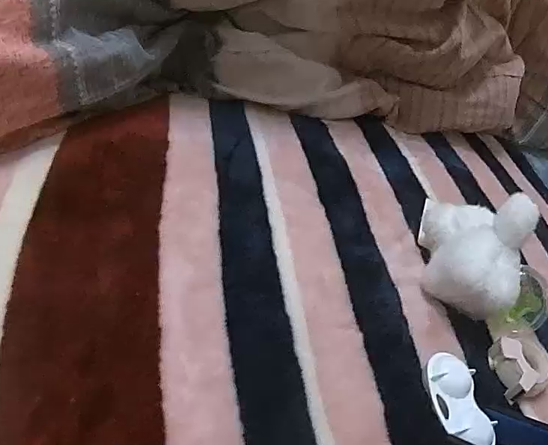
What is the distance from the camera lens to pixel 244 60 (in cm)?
36.6

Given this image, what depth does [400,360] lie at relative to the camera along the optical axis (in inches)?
8.86

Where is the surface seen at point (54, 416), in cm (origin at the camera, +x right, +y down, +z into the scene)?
(-8.9, 7.1, 15.3)

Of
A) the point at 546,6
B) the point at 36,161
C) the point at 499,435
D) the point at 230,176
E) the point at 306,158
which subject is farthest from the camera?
the point at 546,6

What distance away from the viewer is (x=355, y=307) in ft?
0.799

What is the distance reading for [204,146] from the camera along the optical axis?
317 millimetres

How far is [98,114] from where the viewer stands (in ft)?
1.020

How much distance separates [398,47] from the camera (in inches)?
14.73

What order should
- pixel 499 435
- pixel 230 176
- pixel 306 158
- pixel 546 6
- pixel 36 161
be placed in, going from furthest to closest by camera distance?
pixel 546 6
pixel 306 158
pixel 230 176
pixel 36 161
pixel 499 435

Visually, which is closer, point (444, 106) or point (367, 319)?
point (367, 319)

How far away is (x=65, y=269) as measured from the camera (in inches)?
8.14

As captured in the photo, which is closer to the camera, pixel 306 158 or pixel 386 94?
pixel 306 158

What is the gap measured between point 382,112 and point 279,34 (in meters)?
0.127

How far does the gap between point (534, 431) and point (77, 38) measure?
1.172 ft

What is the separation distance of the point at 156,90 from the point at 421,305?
0.860 ft

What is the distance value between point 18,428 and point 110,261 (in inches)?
3.71

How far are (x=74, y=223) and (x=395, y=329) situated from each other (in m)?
0.184

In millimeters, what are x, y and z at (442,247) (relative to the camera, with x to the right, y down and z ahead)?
(100, 13, 262)

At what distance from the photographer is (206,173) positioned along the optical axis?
294mm

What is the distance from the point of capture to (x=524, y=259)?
1.075 feet

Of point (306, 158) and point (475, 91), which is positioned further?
point (475, 91)

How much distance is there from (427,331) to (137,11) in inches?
12.01

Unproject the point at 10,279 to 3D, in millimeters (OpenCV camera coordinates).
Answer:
(-127, 20, 193)
